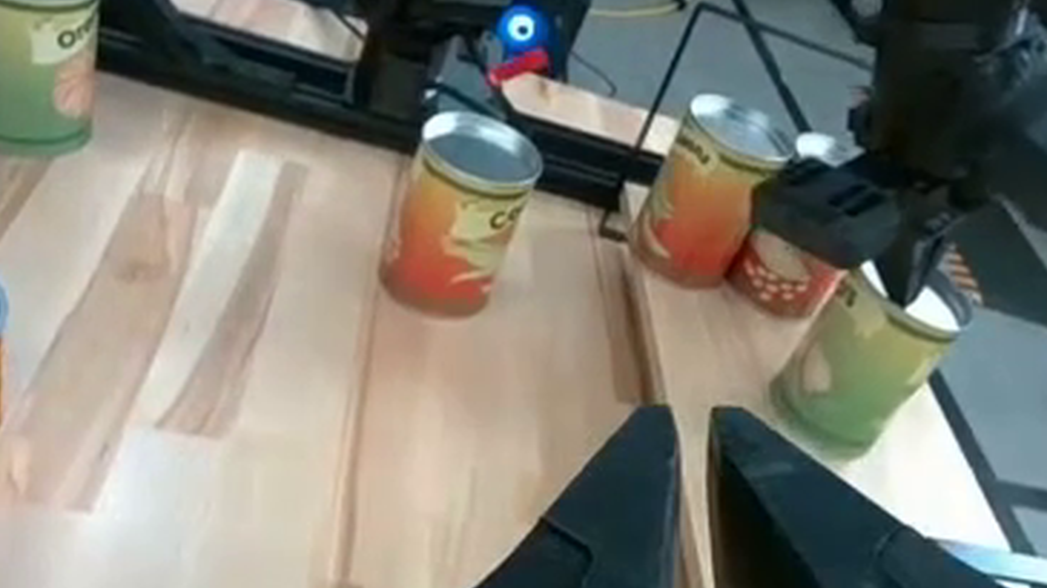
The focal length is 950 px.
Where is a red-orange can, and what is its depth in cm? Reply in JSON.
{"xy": [732, 147], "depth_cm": 52.7}
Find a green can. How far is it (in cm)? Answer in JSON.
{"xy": [867, 357], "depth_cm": 48.1}
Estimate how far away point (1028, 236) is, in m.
3.176
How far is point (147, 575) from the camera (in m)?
0.361
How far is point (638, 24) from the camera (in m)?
3.363
